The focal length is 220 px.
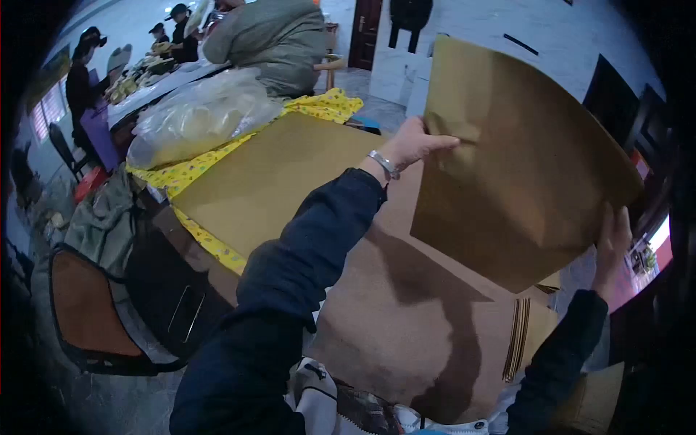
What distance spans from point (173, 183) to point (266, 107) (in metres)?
0.525

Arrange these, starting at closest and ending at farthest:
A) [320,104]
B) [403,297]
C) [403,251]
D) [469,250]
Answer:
[469,250] < [403,297] < [403,251] < [320,104]

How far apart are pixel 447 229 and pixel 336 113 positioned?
82.5 centimetres

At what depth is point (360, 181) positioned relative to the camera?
0.963 feet

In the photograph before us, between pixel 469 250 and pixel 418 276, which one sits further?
pixel 418 276

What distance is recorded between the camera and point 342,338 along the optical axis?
1.416 feet

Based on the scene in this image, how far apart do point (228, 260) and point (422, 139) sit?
460 millimetres

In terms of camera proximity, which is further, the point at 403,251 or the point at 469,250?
the point at 403,251

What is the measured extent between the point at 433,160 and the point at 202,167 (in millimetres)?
747

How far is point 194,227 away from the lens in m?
0.493

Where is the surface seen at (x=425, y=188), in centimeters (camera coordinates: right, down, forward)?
(15.1, -5.7, 41.3)

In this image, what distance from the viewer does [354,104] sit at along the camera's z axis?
1.038 meters

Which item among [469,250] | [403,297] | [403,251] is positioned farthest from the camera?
[403,251]

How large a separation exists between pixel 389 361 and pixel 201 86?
1.036 m

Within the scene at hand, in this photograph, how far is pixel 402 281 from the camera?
547 mm

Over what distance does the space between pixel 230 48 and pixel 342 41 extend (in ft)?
12.447

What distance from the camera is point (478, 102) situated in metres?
0.246

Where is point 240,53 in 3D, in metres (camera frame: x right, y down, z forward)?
(-0.532, -0.818, 0.784)

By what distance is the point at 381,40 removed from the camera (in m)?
2.107

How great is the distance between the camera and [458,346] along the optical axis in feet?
1.423

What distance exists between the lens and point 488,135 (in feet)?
0.860

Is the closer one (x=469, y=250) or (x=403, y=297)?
(x=469, y=250)

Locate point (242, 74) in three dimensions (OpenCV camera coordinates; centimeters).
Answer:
(-43.3, -59.4, 70.4)
